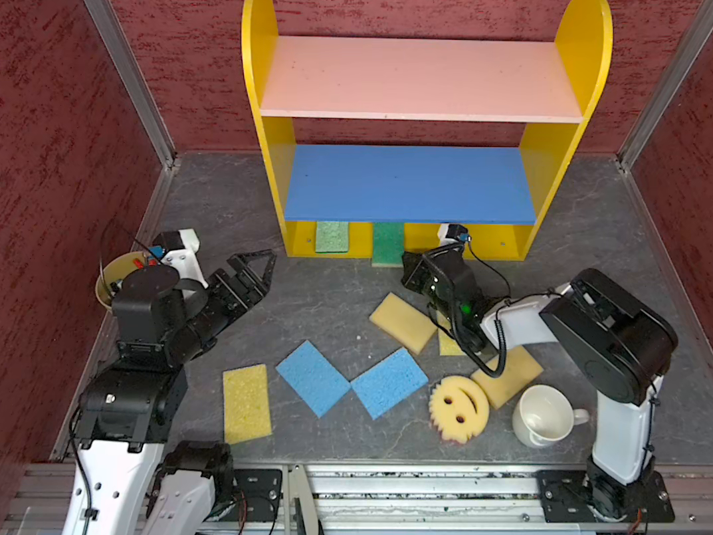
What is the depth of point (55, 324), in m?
0.844
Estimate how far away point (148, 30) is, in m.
1.007
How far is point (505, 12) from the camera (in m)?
0.964
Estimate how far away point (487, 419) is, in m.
0.802
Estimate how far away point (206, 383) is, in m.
0.867
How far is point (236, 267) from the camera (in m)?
0.614
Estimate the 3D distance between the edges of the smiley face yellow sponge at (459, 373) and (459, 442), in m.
0.109
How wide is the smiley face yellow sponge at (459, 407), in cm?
10.6
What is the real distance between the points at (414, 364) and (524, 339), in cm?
27.4
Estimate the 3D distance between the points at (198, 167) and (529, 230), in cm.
81.0
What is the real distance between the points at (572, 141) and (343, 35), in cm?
50.8
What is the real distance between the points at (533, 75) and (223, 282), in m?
0.578
